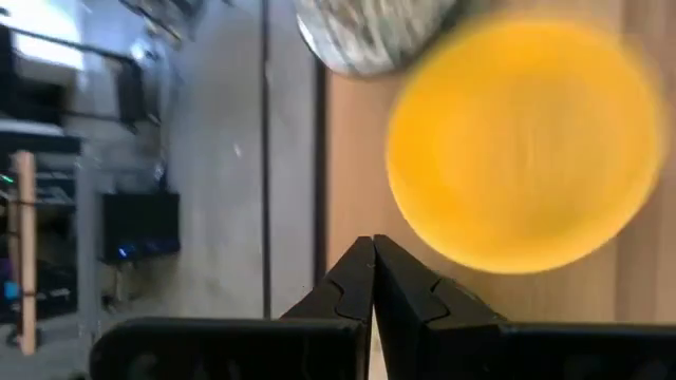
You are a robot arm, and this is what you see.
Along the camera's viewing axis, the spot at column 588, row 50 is 15 centimetres out.
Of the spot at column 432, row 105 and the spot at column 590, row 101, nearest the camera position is the spot at column 590, row 101.
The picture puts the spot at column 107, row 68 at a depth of 263 centimetres.
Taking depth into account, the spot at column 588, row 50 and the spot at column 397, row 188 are 11 centimetres apart.
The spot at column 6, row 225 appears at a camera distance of 188 centimetres.
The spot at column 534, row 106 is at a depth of 18 centimetres.
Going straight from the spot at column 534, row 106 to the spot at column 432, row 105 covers 6 centimetres.
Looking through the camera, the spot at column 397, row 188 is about 21 centimetres away.
